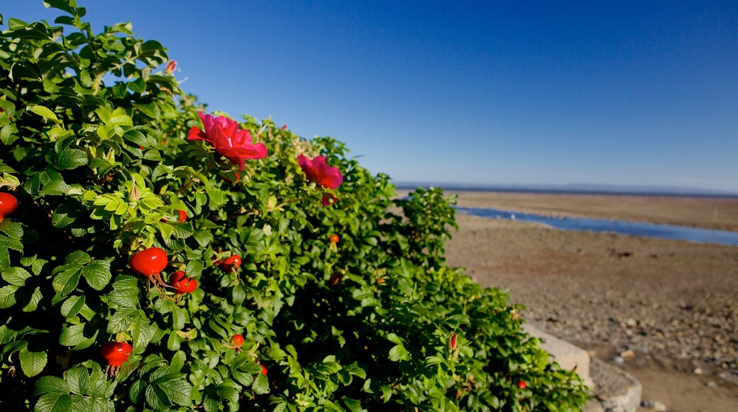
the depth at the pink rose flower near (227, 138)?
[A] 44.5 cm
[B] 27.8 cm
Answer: A
